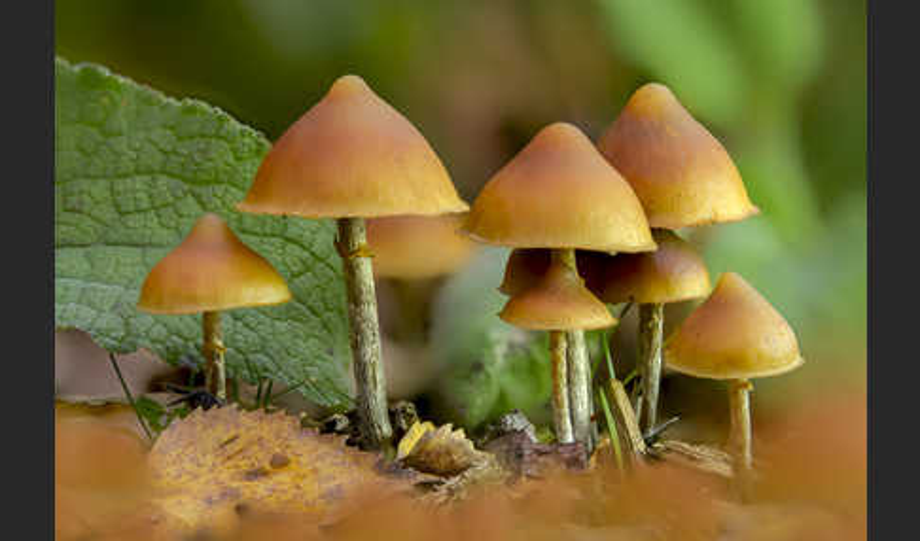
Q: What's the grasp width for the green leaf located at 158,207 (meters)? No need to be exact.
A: Around 0.04 m, I'd say.
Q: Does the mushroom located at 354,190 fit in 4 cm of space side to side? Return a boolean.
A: true
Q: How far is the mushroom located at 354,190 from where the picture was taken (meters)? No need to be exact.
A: The mushroom located at 354,190 sits about 0.23 m away.
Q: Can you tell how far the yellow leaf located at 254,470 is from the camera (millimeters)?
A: Roughly 220 mm.
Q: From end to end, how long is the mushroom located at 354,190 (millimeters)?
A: I'd guess 48 mm.
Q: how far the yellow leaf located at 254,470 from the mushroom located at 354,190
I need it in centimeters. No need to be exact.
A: That's roughly 4 cm.
